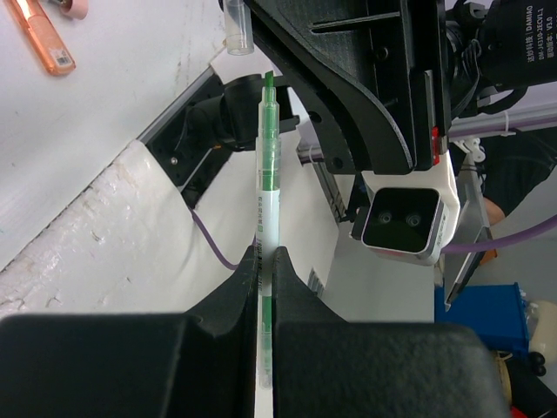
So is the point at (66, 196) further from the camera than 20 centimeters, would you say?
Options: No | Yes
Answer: Yes
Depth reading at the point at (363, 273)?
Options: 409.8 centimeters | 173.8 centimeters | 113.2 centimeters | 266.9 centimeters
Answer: 266.9 centimeters
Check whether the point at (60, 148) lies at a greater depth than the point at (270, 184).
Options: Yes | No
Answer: Yes
